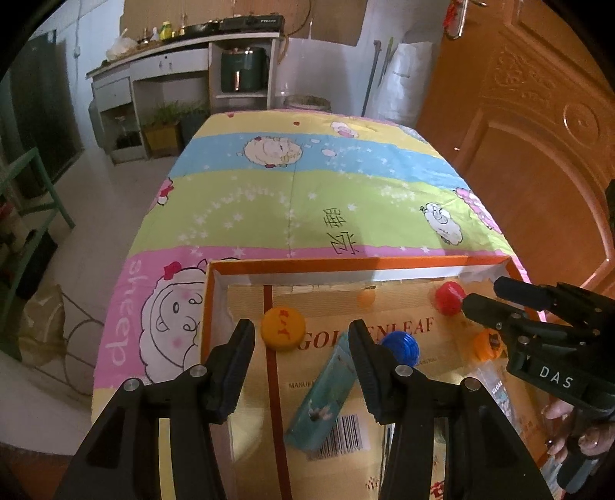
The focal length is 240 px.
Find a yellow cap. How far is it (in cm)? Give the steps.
Position in the image: (283, 328)
Opposite edges: (282, 307), (282, 351)
Size in the image = 351 - 307 = 44 px
Actual size ≈ 2.9 cm
Distance from the camera = focal length × actual size / size in the image = 240 × 2.9 / 44 = 15.8 cm
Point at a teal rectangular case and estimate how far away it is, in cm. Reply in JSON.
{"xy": [321, 400], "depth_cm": 12.1}
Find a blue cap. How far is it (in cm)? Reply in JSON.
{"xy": [402, 346], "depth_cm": 14.3}
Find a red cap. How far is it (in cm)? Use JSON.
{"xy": [449, 297], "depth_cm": 17.6}
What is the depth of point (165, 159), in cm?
123.9
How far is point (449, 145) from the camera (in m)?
0.482
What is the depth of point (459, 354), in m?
0.155
